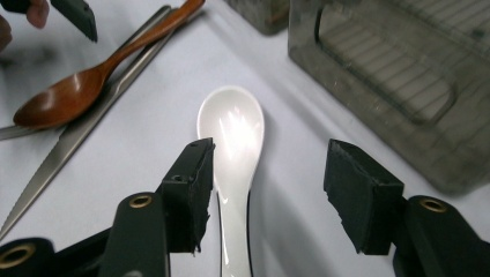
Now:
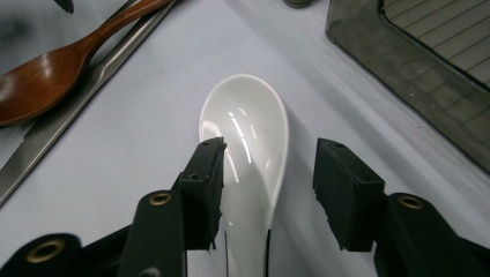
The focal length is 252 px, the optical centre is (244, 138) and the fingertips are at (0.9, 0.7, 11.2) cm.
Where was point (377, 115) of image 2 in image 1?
[324, 115]
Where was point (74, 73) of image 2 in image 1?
[96, 88]
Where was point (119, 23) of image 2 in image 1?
[131, 50]
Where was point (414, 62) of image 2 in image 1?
[343, 76]
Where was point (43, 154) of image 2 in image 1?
[74, 149]
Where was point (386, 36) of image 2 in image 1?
[325, 59]
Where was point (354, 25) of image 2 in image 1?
[305, 51]
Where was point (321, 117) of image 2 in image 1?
[286, 119]
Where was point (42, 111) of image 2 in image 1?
[73, 117]
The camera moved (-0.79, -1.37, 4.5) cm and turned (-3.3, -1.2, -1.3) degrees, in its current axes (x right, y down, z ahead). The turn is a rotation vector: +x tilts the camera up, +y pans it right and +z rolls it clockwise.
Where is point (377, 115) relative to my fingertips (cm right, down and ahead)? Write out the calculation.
Same point in image 1: (324, 115)
Lens distortion: small
Without the rotation = (324, 115) rotated by (3.3, 1.2, 1.3) degrees = (331, 102)
Parallax in x = 331 − 377 = -46 px
Pixels from centre = 331 − 244 = 87 px
Depth = (focal length × move right − pixels from centre × move ahead) ÷ parallax = (252 × (-0.79) − 87 × 4.5) ÷ (-46) = (-199.08 − 391.5) ÷ (-46) = -590.58 ÷ (-46) = 12.8 cm
Right of the camera = (x − centre x) × depth ÷ focal length = (377 − 244) × 12.8 ÷ 252 = 6.8 cm
Down from the camera = (y − centre y) × depth ÷ focal length = (115 − 138) × 12.8 ÷ 252 = -1.2 cm
From the fingertips = (right, down, depth) − fingertips = (6.8, -1.2, 12.8) − (0.9, 0.7, 11.2) = (5.9, -1.9, 1.6) cm
Between the fingers? no
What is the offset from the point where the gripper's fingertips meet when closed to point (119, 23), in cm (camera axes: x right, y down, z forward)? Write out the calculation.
Same point in image 1: (131, 50)
Lens distortion: small
Without the rotation = (131, 50) rotated by (3.3, 1.2, 1.3) degrees = (137, 32)
Parallax in x = 137 − 119 = 18 px
Pixels from centre = 137 − 244 = -107 px
Depth = (focal length × move right − pixels from centre × move ahead) ÷ parallax = (252 × (-0.79) − (-107) × 4.5) ÷ 18 = (-199.08 − (-481.5)) ÷ 18 = 282.42 ÷ 18 = 15.7 cm
Right of the camera = (x − centre x) × depth ÷ focal length = (119 − 244) × 15.7 ÷ 252 = -7.8 cm
Down from the camera = (y − centre y) × depth ÷ focal length = (23 − 138) × 15.7 ÷ 252 = -7.2 cm
From the fingertips = (right, down, depth) − fingertips = (-7.8, -7.2, 15.7) − (0.9, 0.7, 11.2) = (-8.7, -7.9, 4.5) cm
Between the fingers? no
